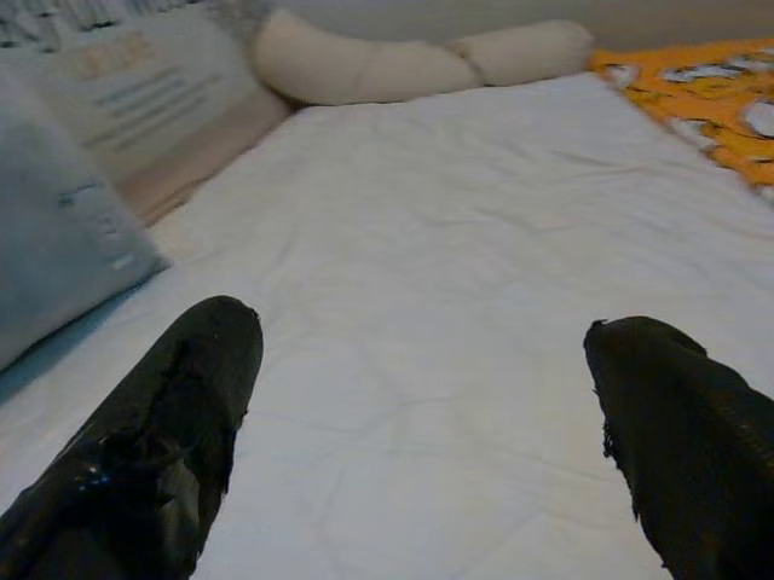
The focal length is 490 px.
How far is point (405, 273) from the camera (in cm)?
49.3
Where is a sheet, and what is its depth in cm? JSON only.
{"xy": [428, 250], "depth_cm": 52.3}
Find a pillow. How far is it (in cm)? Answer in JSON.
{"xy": [560, 45], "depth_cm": 106.1}
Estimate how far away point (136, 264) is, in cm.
52.9
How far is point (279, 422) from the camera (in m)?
0.350
